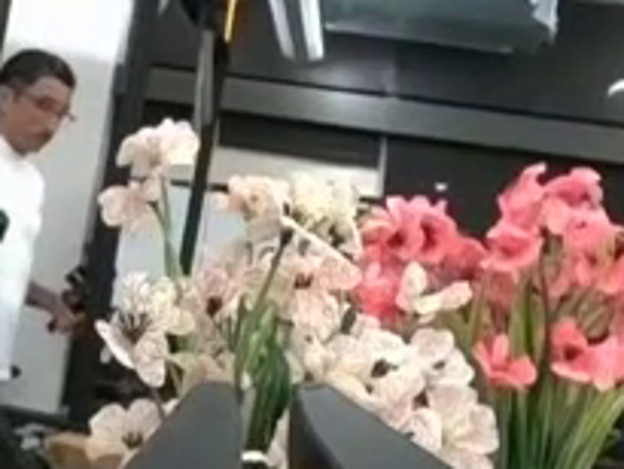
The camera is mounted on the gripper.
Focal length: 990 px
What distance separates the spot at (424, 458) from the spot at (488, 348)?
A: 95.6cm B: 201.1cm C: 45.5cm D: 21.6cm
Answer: C
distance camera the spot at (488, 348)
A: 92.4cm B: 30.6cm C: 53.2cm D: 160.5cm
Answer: C
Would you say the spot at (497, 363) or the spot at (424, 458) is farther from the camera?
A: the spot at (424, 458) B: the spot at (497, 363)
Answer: B
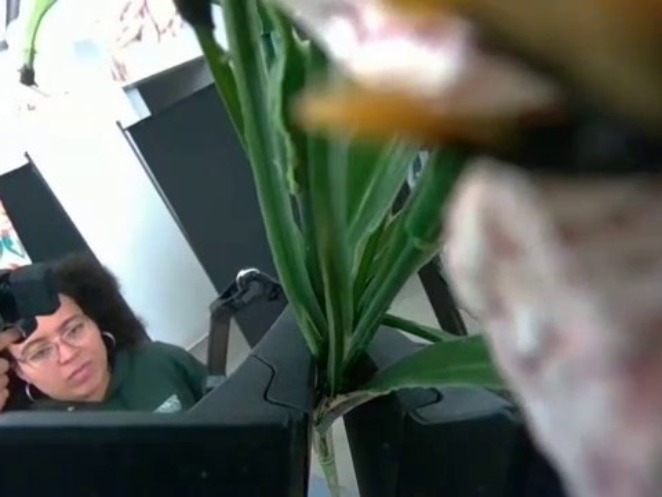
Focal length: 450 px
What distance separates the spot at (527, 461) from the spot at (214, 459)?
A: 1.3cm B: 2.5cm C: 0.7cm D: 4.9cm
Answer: B
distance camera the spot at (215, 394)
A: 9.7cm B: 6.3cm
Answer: B
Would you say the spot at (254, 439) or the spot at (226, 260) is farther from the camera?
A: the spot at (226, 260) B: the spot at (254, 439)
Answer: A
